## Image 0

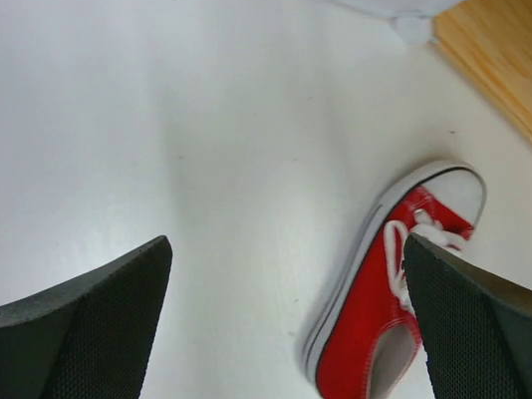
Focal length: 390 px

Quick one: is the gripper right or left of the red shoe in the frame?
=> Left.
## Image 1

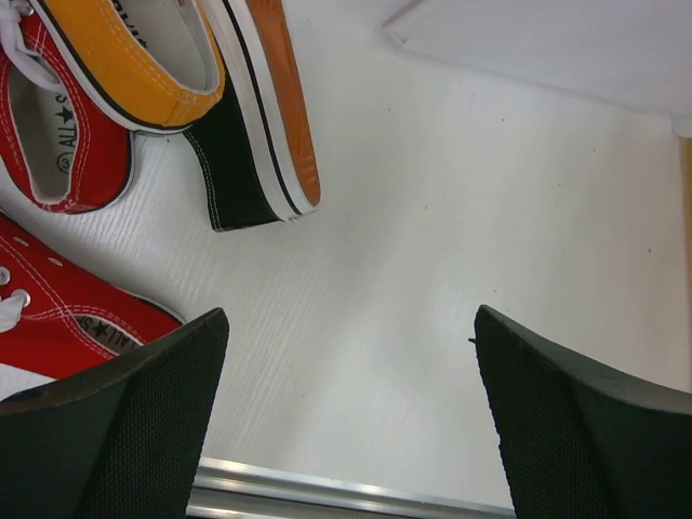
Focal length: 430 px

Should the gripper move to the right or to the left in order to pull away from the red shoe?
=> Right.
